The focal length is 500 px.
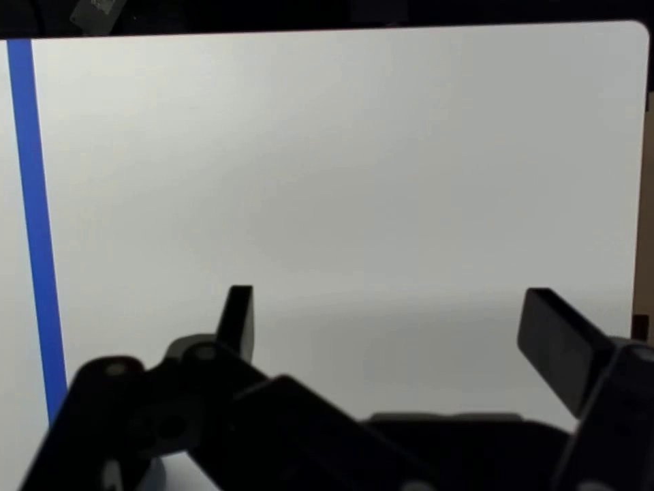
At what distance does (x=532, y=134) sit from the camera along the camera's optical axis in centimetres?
51.7

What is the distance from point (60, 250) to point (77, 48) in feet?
0.654

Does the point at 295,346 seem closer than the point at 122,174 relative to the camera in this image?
No

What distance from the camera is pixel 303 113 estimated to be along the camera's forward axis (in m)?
0.494

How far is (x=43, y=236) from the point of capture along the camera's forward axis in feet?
1.607

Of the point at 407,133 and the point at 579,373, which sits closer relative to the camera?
the point at 579,373

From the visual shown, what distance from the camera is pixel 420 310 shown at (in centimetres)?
53.5

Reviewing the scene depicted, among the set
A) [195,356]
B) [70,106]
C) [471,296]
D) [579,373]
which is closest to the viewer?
[195,356]

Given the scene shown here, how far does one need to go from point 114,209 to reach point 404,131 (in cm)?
30.1

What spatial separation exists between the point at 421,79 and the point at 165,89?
0.251 m

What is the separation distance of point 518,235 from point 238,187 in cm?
29.3

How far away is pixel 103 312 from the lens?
0.506m

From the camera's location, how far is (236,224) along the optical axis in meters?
0.505

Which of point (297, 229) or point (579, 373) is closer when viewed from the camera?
point (579, 373)

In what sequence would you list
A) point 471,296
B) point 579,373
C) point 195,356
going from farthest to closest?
point 471,296, point 579,373, point 195,356

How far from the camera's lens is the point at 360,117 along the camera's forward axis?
0.499 m

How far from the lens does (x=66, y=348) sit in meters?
0.509

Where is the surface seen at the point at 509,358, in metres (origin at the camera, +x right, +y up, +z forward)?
(0.195, -0.121, 0.553)

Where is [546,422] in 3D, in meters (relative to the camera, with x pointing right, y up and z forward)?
(0.240, -0.194, 0.567)

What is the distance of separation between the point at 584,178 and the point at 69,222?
0.525 metres

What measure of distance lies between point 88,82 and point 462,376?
48.9 cm

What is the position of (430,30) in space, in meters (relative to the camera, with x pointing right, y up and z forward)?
(0.099, 0.208, 0.493)

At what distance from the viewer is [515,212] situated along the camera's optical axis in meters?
0.528
